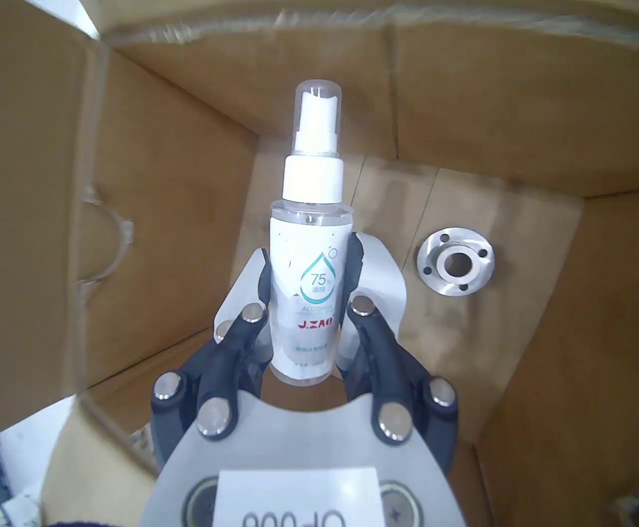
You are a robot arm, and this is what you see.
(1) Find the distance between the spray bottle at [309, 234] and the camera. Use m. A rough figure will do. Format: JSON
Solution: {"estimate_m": 0.10}
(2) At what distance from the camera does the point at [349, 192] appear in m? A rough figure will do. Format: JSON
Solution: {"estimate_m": 0.23}
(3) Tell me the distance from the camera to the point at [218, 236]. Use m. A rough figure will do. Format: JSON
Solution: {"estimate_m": 0.25}
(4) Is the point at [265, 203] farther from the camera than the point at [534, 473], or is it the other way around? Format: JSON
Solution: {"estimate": "point at [265, 203]"}
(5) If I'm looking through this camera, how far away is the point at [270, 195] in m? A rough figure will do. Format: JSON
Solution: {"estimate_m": 0.26}
